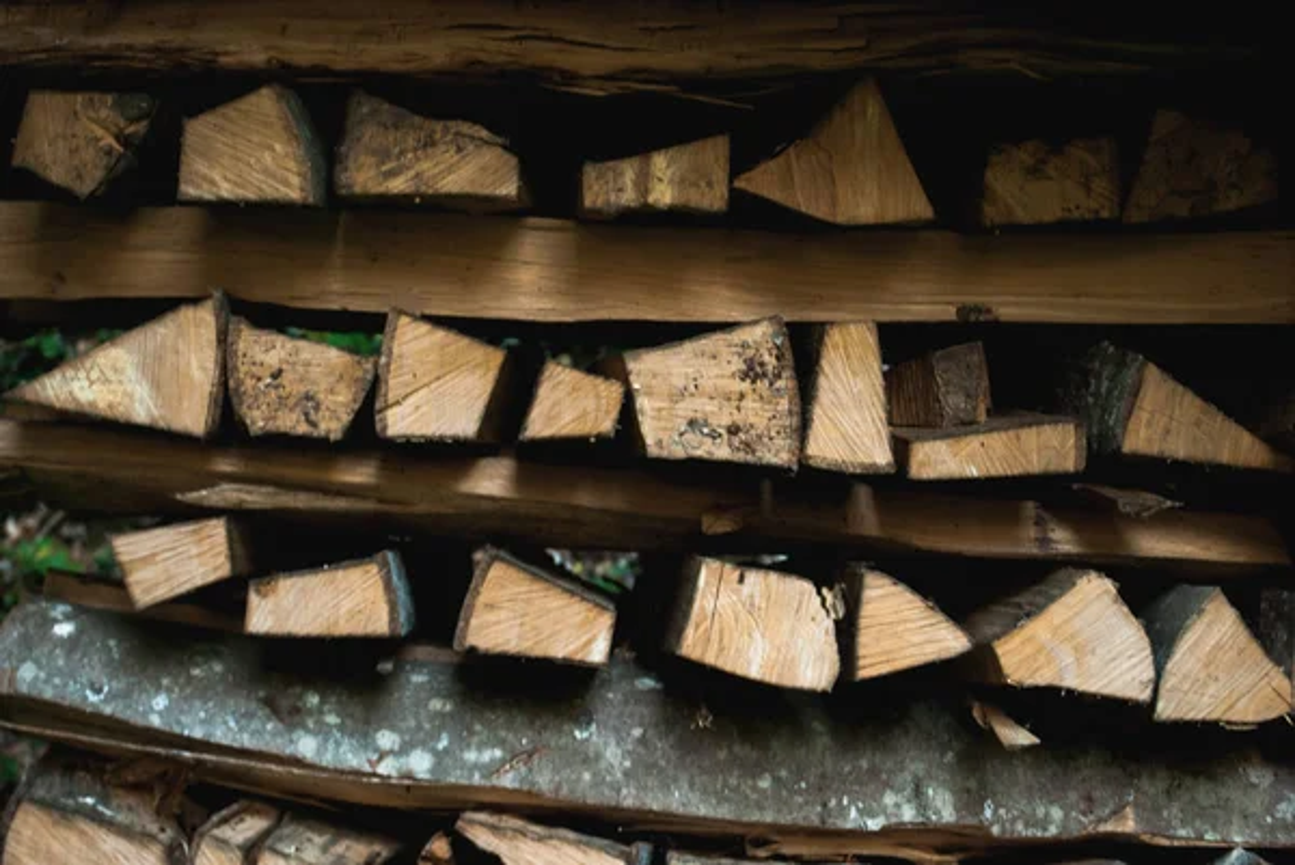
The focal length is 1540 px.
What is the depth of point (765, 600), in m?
0.98
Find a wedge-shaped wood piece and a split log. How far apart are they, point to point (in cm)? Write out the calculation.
Wedge-shaped wood piece: at (847, 169), depth ≈ 98.1 cm
Split log: at (1065, 639), depth ≈ 99.1 cm
Offset in the image plane ≈ 33.3 cm
Depth offset = 99.1 - 98.1 = 1.0 cm
Straight-line distance = √(offset in the image plane² + depth offset²) = √(33.3² + 1.0²) = 33.3 cm
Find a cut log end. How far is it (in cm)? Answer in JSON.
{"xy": [754, 626], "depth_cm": 97.6}
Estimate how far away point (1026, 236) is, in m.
1.02
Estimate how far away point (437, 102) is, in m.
1.02
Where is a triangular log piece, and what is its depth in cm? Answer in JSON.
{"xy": [1157, 415], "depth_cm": 99.0}
